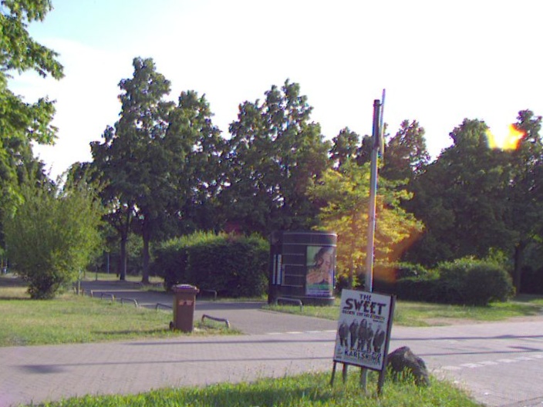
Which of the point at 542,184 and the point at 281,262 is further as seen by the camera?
the point at 542,184

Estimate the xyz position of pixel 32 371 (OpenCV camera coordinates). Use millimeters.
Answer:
(-2843, 1923, 8744)

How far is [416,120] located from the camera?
57.6 m

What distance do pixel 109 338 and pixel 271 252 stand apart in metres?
17.3

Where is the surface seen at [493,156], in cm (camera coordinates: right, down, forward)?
(1571, -317, 6079)

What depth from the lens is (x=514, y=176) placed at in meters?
68.1

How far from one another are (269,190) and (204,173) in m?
7.42

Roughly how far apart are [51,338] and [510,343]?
977 centimetres

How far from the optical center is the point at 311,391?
8.42 metres

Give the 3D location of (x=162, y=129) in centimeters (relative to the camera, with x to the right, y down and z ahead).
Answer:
(-696, -458, 4897)

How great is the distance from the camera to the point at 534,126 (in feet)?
199

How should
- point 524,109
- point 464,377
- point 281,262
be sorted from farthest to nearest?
point 524,109 → point 281,262 → point 464,377

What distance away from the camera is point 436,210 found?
177 ft

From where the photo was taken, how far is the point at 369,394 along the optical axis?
29.3ft

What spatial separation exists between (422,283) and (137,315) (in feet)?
83.2

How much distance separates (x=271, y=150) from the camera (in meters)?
50.9

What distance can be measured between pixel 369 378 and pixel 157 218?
123 feet

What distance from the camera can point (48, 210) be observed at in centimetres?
2743

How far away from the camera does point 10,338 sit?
11748 mm

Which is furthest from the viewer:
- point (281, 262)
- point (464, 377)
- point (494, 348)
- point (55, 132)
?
point (281, 262)

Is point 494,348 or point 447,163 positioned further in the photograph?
point 447,163

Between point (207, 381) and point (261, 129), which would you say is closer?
point (207, 381)

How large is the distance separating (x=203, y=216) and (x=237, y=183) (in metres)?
3.05
